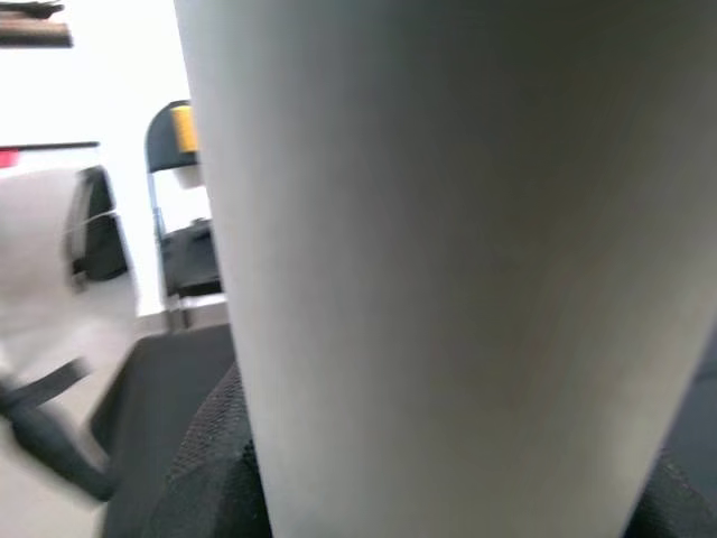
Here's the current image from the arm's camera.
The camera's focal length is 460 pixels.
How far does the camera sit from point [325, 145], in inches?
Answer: 1.6 inches
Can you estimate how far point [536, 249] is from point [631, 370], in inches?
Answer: 0.8 inches
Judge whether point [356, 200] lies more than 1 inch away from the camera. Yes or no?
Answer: yes
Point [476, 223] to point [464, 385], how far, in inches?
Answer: 0.7 inches
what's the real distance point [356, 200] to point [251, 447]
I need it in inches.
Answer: 1.7 inches
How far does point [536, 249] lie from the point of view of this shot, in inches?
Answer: 1.6 inches
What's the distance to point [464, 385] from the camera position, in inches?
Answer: 1.9 inches
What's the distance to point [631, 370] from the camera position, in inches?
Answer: 1.9 inches
